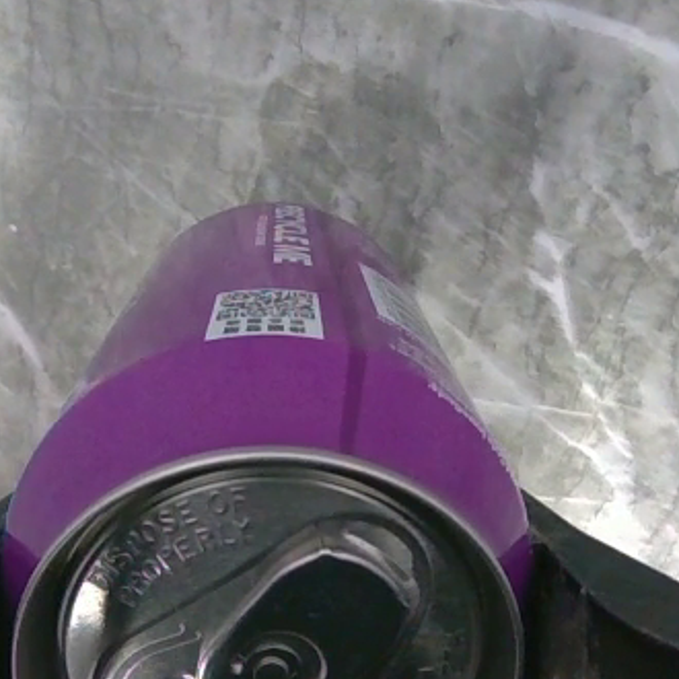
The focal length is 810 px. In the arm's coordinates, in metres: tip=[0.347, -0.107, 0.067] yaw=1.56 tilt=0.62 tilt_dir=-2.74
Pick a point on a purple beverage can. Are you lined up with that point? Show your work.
Purple beverage can: at (266, 548)
Going straight down, the gripper lands at: (303, 474)
Gap right in the image ≈ 0.013 m, after correcting for the viewing angle (in raw pixels, the point is left of the landing spot)
Gap up in the image ≈ 0.017 m, after correcting for the viewing angle (in raw pixels, the point is below the landing spot)
Image right, in the arm's axes = (cos(yaw), sin(yaw)) = (cos(1.56), sin(1.56)) = (0.011, 1.000)
Image up, in the arm's axes = (-sin(yaw), cos(yaw)) = (-1.000, 0.011)
Move = gap right × image right + gap up × image up = 0.013 × (0.011, 1.000) + 0.017 × (-1.000, 0.011) = (-0.017, 0.013) m
Target = tip + move = (0.347, -0.107) + (-0.017, 0.013) = (0.330, -0.094) m
Length of the move = √((-0.017)² + 0.013²) = 0.021 m
Lined up (within 0.02 m)? 0.021 ≥ 0.02, so no
